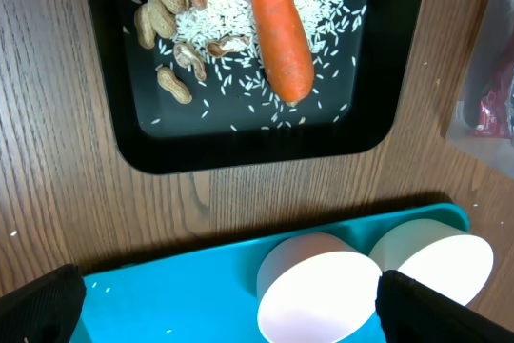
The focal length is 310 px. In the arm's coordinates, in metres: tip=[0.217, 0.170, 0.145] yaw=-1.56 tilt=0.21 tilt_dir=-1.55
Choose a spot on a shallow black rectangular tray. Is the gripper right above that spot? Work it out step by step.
Shallow black rectangular tray: pixel (188, 144)
Spot straight below the gripper: (187, 130)
Gap right in the image ≈ 0.000 m
Gap up in the image ≈ -0.009 m
Image right, in the arm's axes = (cos(yaw), sin(yaw)) = (cos(-1.56), sin(-1.56)) = (0.011, -1.000)
Image up, in the arm's axes = (-sin(yaw), cos(yaw)) = (1.000, 0.011)
Move = gap right × image right + gap up × image up = 0.000 × (0.011, -1.000) + (-0.009) × (1.000, 0.011) = (-0.009, 0.000) m
Goal = tip + move = (0.217, 0.170) + (-0.009, 0.000) = (0.208, 0.170) m
Distance to move = √((-0.009)² + 0.000²) = 0.009 m
Lined up (within 0.02 m)? 0.009 < 0.02, so yes
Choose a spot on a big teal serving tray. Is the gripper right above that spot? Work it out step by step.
Big teal serving tray: pixel (178, 298)
Spot straight below the gripper: (187, 130)
Gap right in the image ≈ -0.018 m
Gap up in the image ≈ -0.170 m
Image right, in the arm's axes = (cos(yaw), sin(yaw)) = (cos(-1.56), sin(-1.56)) = (0.011, -1.000)
Image up, in the arm's axes = (-sin(yaw), cos(yaw)) = (1.000, 0.011)
Move = gap right × image right + gap up × image up = -0.018 × (0.011, -1.000) + (-0.170) × (1.000, 0.011) = (-0.170, 0.016) m
Goal = tip + move = (0.217, 0.170) + (-0.170, 0.016) = (0.047, 0.186) m
Distance to move = √((-0.170)² + 0.016²) = 0.171 m
Lined up (within 0.02 m)? 0.171 ≥ 0.02, so no
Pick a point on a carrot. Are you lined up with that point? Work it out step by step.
Carrot: pixel (284, 44)
Spot straight below the gripper: (187, 130)
Gap right in the image ≈ 0.059 m
Gap up in the image ≈ 0.060 m
Image right, in the arm's axes = (cos(yaw), sin(yaw)) = (cos(-1.56), sin(-1.56)) = (0.011, -1.000)
Image up, in the arm's axes = (-sin(yaw), cos(yaw)) = (1.000, 0.011)
Move = gap right × image right + gap up × image up = 0.059 × (0.011, -1.000) + 0.060 × (1.000, 0.011) = (0.061, -0.058) m
Goal = tip + move = (0.217, 0.170) + (0.061, -0.058) = (0.278, 0.112) m
Distance to move = √(0.061² + (-0.058)²) = 0.084 m
Lined up (within 0.02 m)? 0.084 ≥ 0.02, so no
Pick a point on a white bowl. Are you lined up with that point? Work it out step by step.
White bowl: pixel (443, 256)
Spot straight below the gripper: (187, 130)
Gap right in the image ≈ 0.223 m
Gap up in the image ≈ -0.118 m
Image right, in the arm's axes = (cos(yaw), sin(yaw)) = (cos(-1.56), sin(-1.56)) = (0.011, -1.000)
Image up, in the arm's axes = (-sin(yaw), cos(yaw)) = (1.000, 0.011)
Move = gap right × image right + gap up × image up = 0.223 × (0.011, -1.000) + (-0.118) × (1.000, 0.011) = (-0.116, -0.224) m
Goal = tip + move = (0.217, 0.170) + (-0.116, -0.224) = (0.101, -0.054) m
Distance to move = √((-0.116)² + (-0.224)²) = 0.252 m
Lined up (within 0.02 m)? 0.252 ≥ 0.02, so no
